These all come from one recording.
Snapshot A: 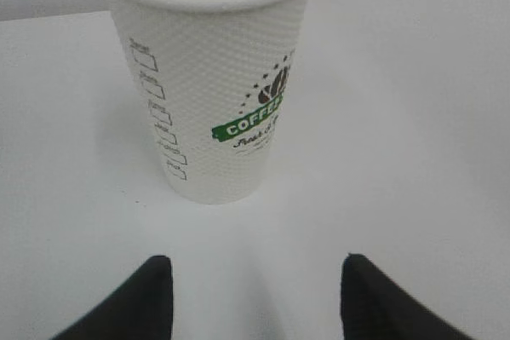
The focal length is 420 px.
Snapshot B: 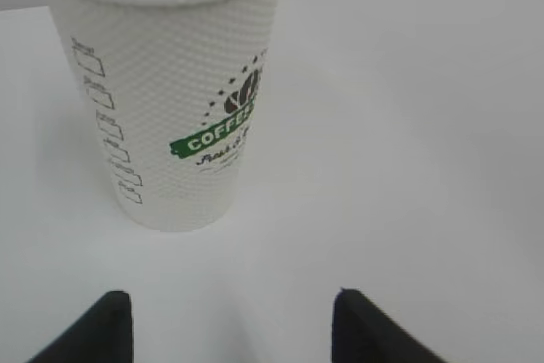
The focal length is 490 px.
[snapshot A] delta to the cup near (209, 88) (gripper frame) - 0.017 m to the left, then 0.048 m up, then 0.054 m forward
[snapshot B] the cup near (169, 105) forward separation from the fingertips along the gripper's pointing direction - 0.056 m
